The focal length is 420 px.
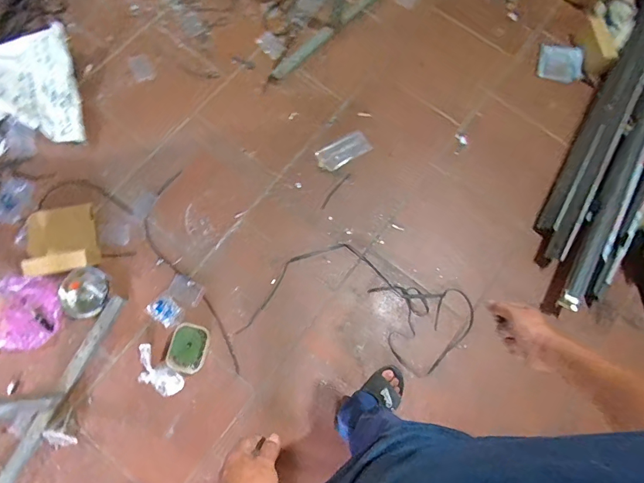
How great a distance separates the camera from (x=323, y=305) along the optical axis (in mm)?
1363

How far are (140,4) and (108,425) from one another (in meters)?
1.591

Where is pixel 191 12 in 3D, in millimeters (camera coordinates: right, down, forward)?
(-510, -894, 1600)

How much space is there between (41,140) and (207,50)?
0.664 meters

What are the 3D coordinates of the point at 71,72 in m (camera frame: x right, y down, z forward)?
(-0.878, -0.593, 1.421)

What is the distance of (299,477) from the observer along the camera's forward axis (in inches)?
44.78

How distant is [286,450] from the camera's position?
1.178 m

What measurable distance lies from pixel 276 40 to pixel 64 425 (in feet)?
4.797

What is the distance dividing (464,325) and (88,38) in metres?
1.653

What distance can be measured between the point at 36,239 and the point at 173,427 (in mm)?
729

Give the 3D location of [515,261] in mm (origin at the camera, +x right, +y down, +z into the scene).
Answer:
(718, 73, 1583)

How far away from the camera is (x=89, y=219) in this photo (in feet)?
4.303

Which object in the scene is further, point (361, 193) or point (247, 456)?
point (361, 193)

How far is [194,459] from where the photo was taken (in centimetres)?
120.8

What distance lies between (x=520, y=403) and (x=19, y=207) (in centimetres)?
173.8

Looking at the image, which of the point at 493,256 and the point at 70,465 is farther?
the point at 493,256

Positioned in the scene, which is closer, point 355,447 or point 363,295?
point 355,447

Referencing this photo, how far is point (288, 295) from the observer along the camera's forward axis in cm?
135.6

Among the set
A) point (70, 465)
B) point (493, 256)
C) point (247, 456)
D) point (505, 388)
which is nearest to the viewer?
point (247, 456)

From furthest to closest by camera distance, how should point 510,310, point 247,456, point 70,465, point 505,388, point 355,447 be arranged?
point 505,388 → point 70,465 → point 355,447 → point 510,310 → point 247,456

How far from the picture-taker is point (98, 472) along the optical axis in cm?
115.5

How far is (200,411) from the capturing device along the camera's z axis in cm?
124.1

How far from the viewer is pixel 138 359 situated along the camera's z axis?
4.083 ft
